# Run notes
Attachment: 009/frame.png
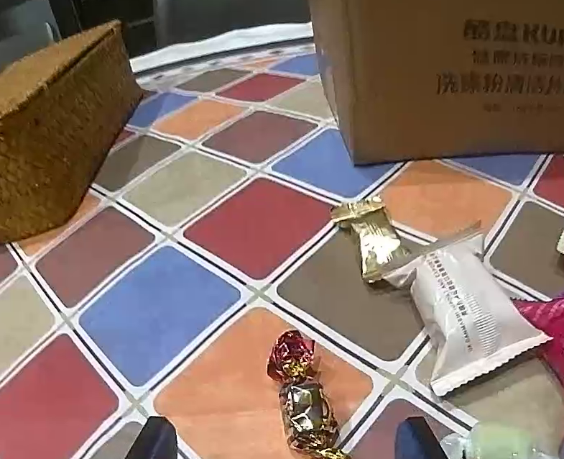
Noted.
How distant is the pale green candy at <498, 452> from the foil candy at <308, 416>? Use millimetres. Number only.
67
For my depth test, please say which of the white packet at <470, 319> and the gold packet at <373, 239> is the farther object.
gold packet
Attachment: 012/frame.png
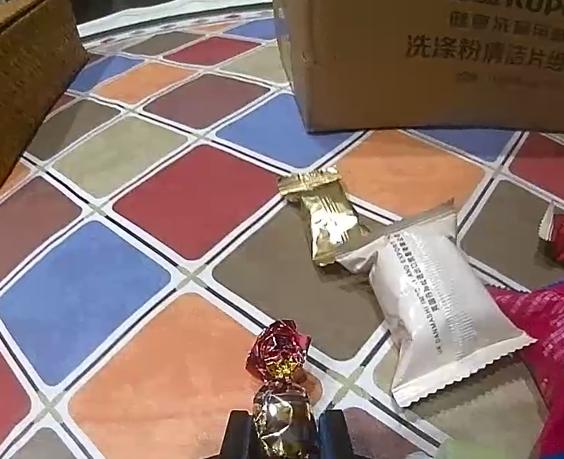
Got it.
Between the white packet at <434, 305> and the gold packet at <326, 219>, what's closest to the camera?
white packet
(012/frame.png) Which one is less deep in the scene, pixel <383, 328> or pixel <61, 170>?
pixel <383, 328>
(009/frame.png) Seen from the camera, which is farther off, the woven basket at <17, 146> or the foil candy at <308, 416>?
woven basket
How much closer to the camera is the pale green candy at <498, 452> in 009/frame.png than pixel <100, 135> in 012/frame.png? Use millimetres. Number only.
154
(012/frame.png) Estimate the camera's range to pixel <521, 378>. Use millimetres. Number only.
132
